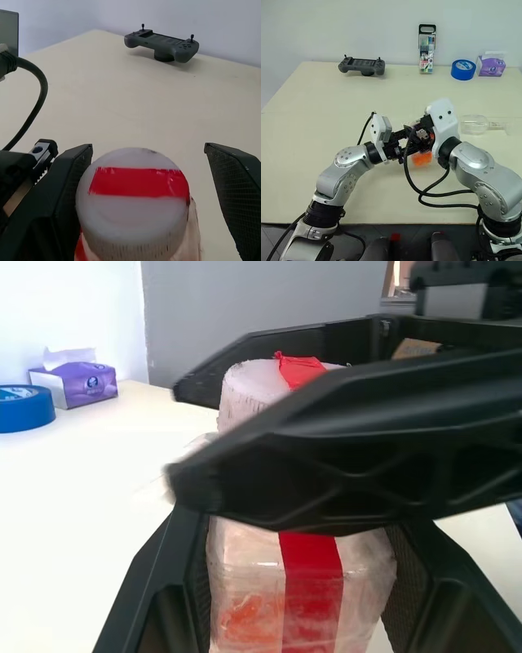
[INFO] depth to the bottle near (297,587): 65 mm
[INFO] the spot at (403,530) depth (from camera): 67 mm
[INFO] range to the spot at (373,351): 104 mm
[INFO] closer to camera (the spot at (390,616) vs the spot at (437,301)): the spot at (390,616)
[INFO] Euclidean distance the spot at (403,530) to the bottle near (297,587): 25 mm
[INFO] depth at the spot at (405,546): 66 mm
[INFO] the spot at (274,572) camera distance: 64 mm
